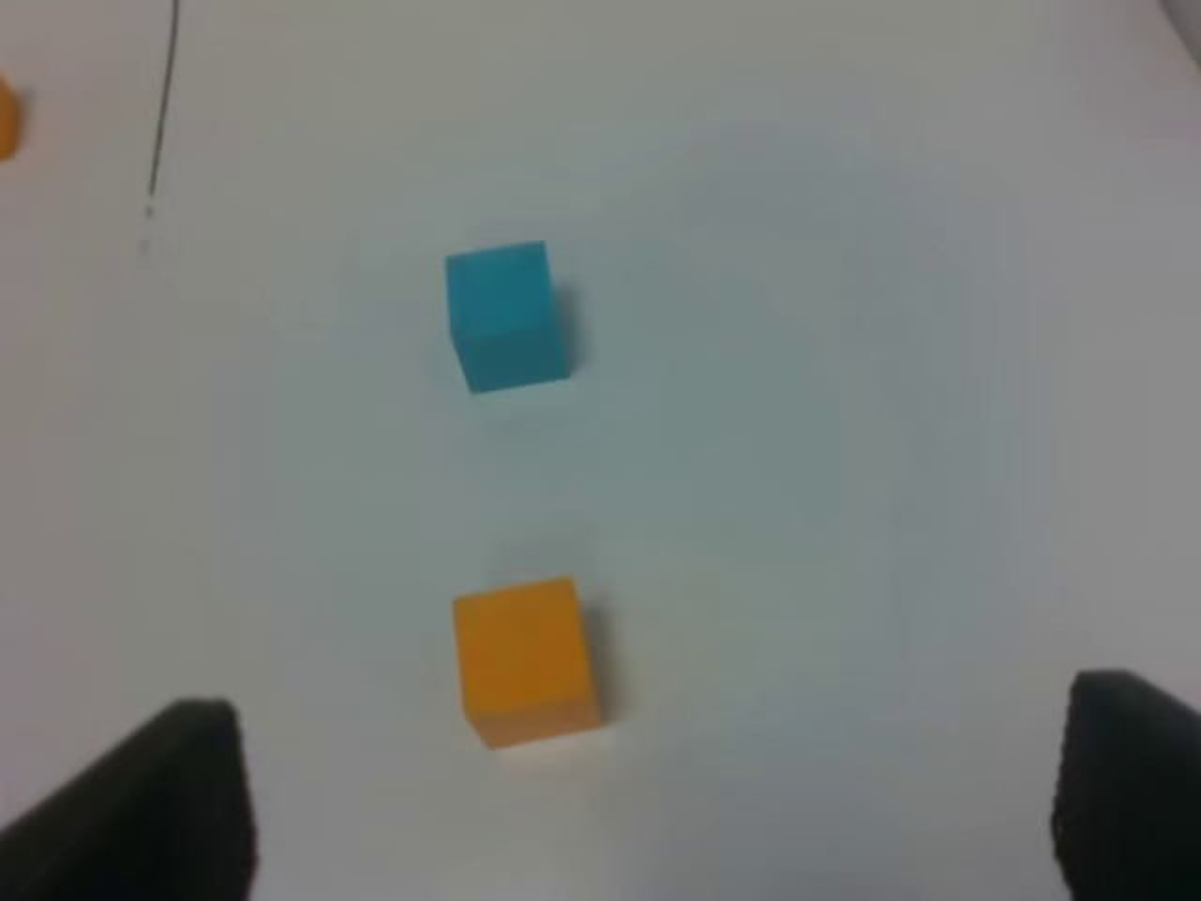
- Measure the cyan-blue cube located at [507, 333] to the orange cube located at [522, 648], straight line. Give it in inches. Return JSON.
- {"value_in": 4.4}
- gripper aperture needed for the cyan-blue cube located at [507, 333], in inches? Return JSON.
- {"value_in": 1.4}
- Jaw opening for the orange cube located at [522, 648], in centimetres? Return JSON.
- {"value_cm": 3.6}
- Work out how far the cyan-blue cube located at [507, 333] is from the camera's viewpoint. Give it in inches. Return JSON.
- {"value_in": 15.0}
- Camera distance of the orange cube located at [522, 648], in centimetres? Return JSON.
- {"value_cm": 32.2}
